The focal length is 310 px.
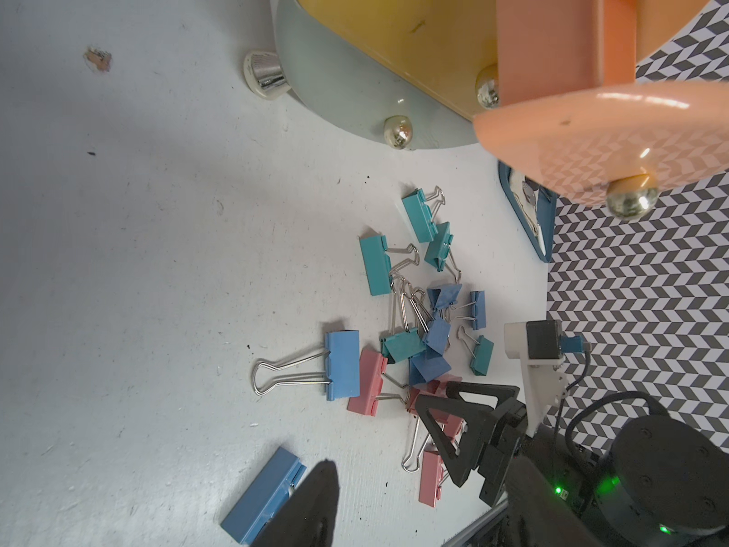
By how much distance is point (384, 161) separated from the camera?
32.1 cm

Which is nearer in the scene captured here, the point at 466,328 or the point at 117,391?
the point at 117,391

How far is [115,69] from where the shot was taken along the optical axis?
0.179 meters

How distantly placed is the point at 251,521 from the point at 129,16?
10.79 inches

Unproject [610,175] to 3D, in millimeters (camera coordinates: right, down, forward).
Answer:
(116, -43, 133)

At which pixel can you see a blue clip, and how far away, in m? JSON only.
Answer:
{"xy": [262, 497], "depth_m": 0.200}

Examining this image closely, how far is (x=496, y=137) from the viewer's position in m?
0.090

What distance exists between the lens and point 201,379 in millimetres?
194

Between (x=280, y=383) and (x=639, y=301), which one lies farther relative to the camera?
(x=639, y=301)

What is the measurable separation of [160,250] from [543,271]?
74.8cm

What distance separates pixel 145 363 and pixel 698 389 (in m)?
0.888

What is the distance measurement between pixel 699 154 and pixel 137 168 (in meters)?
0.259

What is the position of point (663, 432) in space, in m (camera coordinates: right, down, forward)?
(0.168, 0.084, 0.148)

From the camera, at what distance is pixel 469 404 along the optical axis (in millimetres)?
246

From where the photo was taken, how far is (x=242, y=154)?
22.1 cm

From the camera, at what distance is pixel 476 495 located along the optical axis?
41.7 cm

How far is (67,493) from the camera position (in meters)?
0.154

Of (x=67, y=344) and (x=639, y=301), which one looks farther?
(x=639, y=301)
